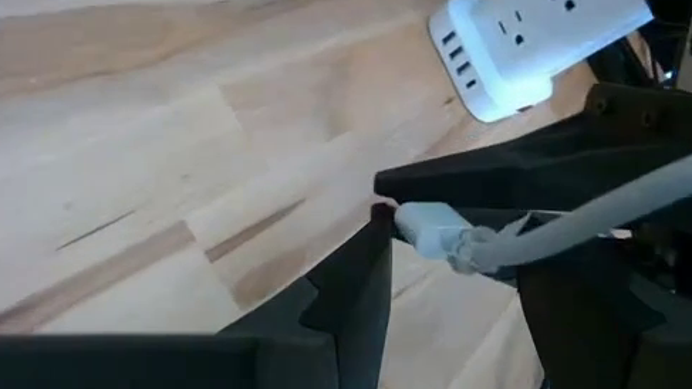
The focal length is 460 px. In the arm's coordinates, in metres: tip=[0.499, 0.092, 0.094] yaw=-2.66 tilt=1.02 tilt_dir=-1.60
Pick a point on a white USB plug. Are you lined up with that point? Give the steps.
White USB plug: pixel (431, 232)
Going straight down, the gripper lands at: (459, 237)
Offset right in the picture ≈ -0.011 m
Offset up in the picture ≈ -0.001 m
Picture right, in the arm's axes = (cos(yaw), sin(yaw)) = (cos(-2.66), sin(-2.66)) = (-0.886, -0.463)
Picture up, in the arm's axes = (-sin(yaw), cos(yaw)) = (0.463, -0.886)
Move = offset right * picture right + offset up * picture up = -0.011 * (-0.886, -0.463) + (-0.001) * (0.463, -0.886) = (0.009, 0.006) m
Goal = tip + move = (0.499, 0.092) + (0.009, 0.006) = (0.508, 0.098) m
Distance to move = sqrt(0.009^2 + 0.006^2) = 0.011 m
Lined up (within 0.02 m)? 0.011 < 0.02, so yes
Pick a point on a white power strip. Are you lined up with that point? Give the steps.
White power strip: pixel (549, 7)
Going straight down, the gripper lands at: (459, 237)
Offset right in the picture ≈ 0.105 m
Offset up in the picture ≈ 0.163 m
Picture right, in the arm's axes = (cos(yaw), sin(yaw)) = (cos(-2.66), sin(-2.66)) = (-0.886, -0.463)
Picture up, in the arm's axes = (-sin(yaw), cos(yaw)) = (0.463, -0.886)
Move = offset right * picture right + offset up * picture up = 0.105 * (-0.886, -0.463) + 0.163 * (0.463, -0.886) = (-0.018, -0.193) m
Goal = tip + move = (0.499, 0.092) + (-0.018, -0.193) = (0.481, -0.101) m
Distance to move = sqrt((-0.018)^2 + (-0.193)^2) = 0.194 m
Lined up (within 0.02 m)? 0.194 >= 0.02, so no
